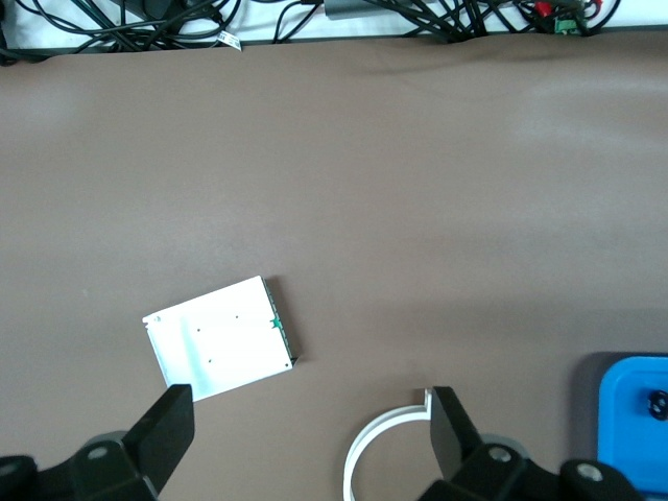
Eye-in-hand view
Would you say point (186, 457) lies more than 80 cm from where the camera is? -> no
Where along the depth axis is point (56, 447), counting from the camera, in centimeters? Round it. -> It's roughly 46 cm from the lens.
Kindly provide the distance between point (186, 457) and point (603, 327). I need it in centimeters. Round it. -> It's about 47 cm.
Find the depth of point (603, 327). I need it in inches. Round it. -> Estimated at 17 in.
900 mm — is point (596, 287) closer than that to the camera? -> yes
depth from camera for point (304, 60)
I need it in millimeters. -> Somewhere near 433 mm.
